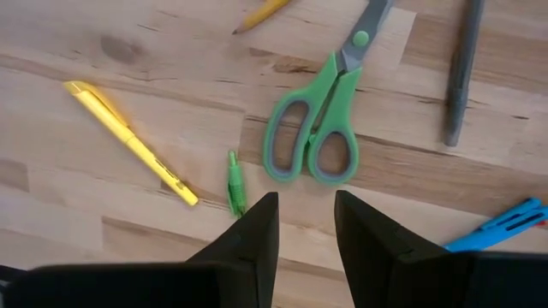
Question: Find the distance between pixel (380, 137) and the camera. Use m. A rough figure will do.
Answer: 0.21 m.

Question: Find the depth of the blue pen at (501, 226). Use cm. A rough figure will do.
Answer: 22 cm.

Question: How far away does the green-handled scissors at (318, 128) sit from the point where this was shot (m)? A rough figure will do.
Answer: 0.20 m.

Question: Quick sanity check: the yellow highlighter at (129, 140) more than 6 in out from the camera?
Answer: Yes.

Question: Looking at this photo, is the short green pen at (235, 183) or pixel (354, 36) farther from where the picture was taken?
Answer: The short green pen at (235, 183).

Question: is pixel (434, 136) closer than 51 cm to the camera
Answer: Yes.

